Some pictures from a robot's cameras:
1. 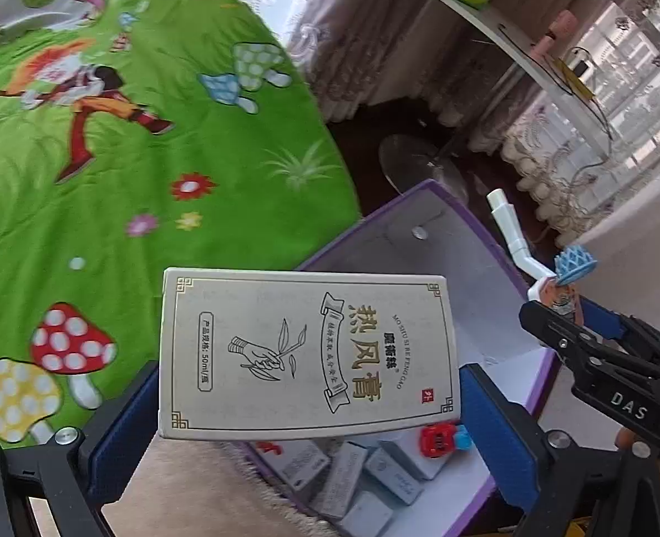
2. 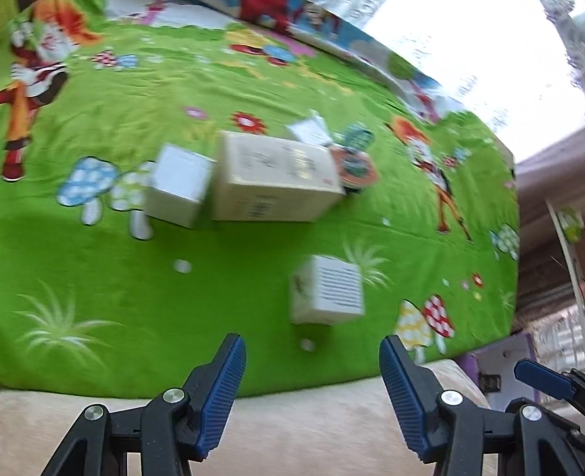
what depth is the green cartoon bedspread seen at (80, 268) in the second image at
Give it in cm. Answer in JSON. {"result_cm": 16.1}
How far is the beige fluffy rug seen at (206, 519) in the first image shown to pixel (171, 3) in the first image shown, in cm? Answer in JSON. {"result_cm": 46.5}
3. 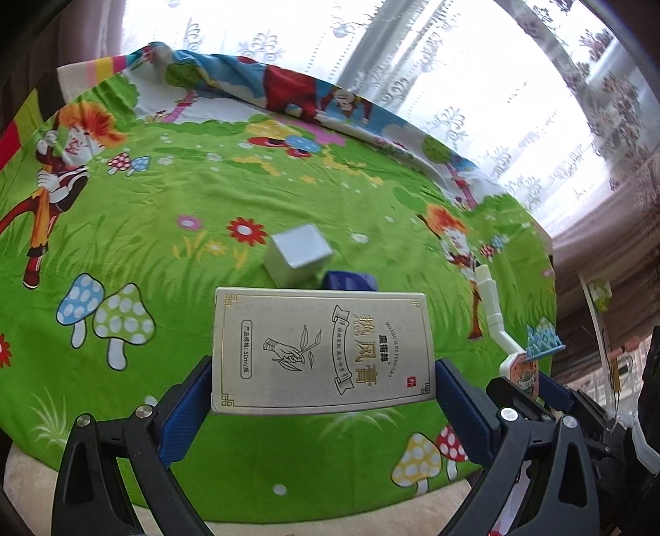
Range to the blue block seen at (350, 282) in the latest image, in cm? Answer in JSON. {"result_cm": 22.1}
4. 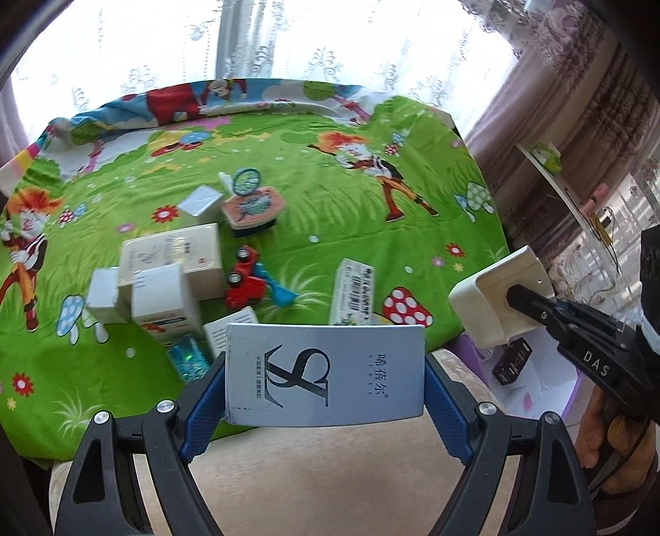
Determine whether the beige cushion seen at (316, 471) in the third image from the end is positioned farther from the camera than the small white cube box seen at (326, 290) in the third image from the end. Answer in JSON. {"result": false}
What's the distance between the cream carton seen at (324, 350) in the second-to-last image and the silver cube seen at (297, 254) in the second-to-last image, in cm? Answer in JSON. {"result_cm": 11.2}
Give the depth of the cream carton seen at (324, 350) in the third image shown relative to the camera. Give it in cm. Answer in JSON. {"result_cm": 9.7}
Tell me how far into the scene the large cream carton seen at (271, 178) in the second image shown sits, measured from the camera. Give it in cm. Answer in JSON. {"result_cm": 20.6}
